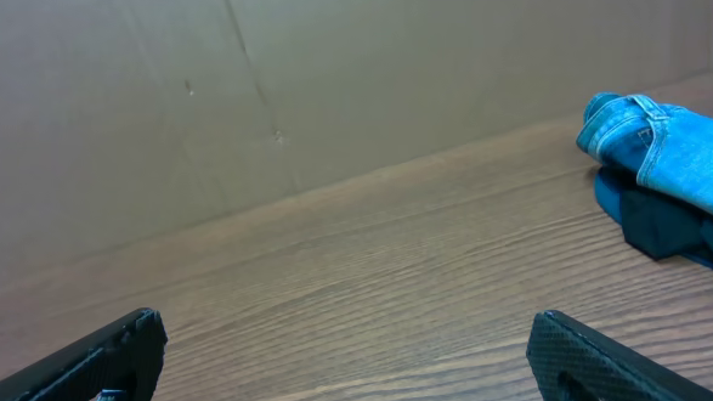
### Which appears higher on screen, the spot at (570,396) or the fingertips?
the fingertips

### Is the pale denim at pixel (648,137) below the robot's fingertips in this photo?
no

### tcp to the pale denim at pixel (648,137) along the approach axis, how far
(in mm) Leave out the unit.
242

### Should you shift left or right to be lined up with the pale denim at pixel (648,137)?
right

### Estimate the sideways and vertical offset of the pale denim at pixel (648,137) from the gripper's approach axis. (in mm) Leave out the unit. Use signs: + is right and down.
249, 27

